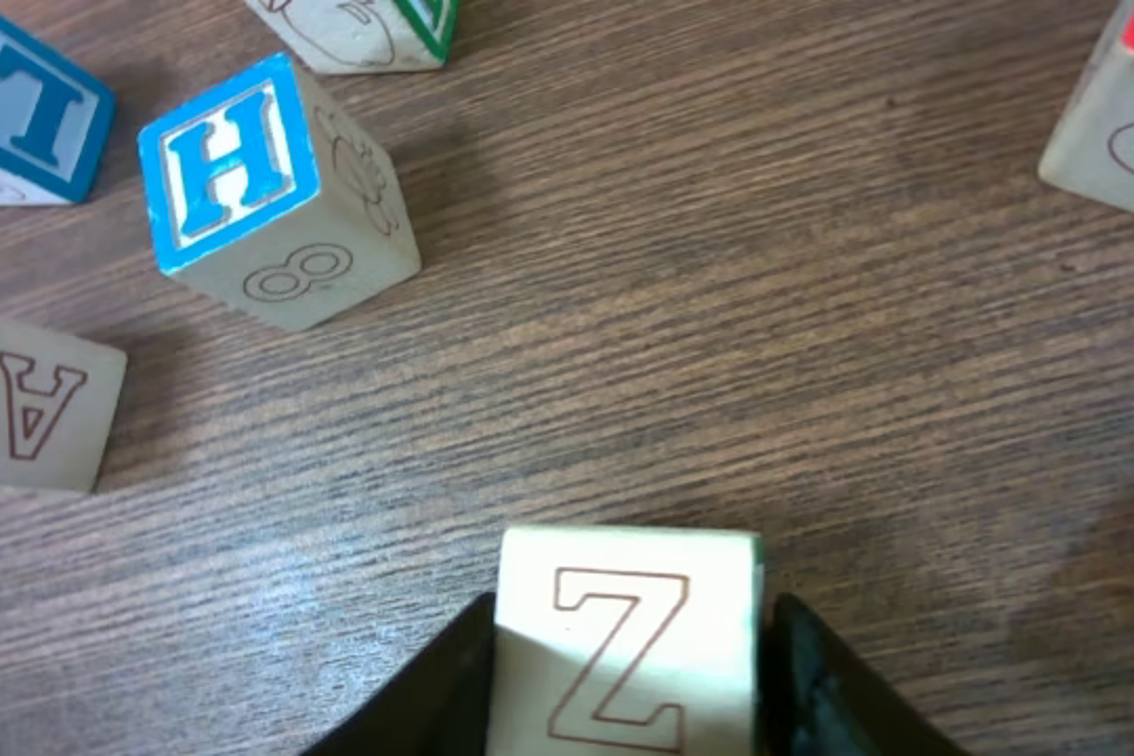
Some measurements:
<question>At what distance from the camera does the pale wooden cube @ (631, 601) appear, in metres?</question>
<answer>0.081 m</answer>
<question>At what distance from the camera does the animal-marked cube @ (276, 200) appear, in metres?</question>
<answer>0.105 m</answer>
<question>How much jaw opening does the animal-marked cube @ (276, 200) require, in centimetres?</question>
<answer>4.4 cm</answer>
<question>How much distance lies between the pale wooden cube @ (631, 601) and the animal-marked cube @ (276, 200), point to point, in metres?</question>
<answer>0.081 m</answer>
